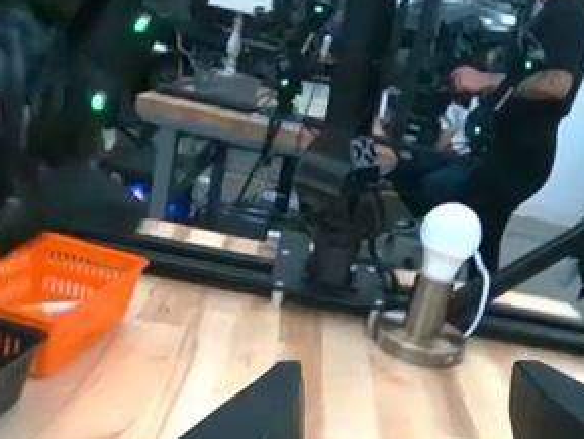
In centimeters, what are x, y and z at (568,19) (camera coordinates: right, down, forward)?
(86.2, -62.1, 201.9)

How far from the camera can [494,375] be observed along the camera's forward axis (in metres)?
0.631

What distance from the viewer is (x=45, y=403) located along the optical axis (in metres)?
0.459

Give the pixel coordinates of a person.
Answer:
(542, 33)

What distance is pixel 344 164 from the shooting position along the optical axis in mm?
649

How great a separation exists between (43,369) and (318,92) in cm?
166.2

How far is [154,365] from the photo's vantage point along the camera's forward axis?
0.535 meters

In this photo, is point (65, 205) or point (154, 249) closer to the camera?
point (65, 205)

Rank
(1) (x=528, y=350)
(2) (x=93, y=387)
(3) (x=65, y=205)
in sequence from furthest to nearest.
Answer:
(1) (x=528, y=350) > (2) (x=93, y=387) > (3) (x=65, y=205)

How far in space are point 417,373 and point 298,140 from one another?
139.5 centimetres

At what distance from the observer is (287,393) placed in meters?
0.090

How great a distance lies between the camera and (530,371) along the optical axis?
96mm

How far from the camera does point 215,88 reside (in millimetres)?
2132

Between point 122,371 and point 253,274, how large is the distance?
0.774 ft

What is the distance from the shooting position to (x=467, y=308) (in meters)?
0.686

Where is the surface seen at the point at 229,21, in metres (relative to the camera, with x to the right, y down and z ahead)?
(-0.238, -0.773, 2.694)

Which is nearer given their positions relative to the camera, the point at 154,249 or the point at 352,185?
the point at 352,185

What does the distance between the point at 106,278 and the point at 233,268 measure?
173 mm
